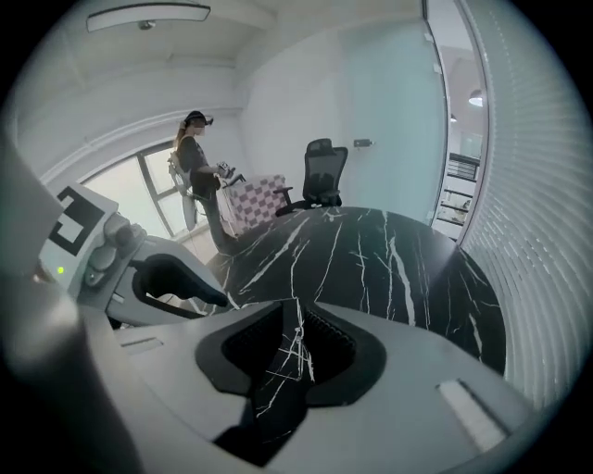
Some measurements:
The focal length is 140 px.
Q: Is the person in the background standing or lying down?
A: The person is standing up.
Q: Which one's further back, pixel x=379, y=239 or pixel x=377, y=114?
A: pixel x=377, y=114
Q: For this image, determine the depth of the office chair near x=322, y=172. Answer in centimeters.
A: 141.0
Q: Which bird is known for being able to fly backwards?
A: The hummingbird
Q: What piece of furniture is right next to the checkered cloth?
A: A black office chair
Q: Say the depth of pixel x=346, y=114. Answer in centimeters.
A: 119.9
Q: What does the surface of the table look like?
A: It is a black, marble-like surface with white veins.
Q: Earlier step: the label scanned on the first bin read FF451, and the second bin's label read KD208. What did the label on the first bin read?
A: FF451
Q: Where along the depth axis is pixel x=305, y=354, counting from the camera? Answer in centimeters.
A: 17.8
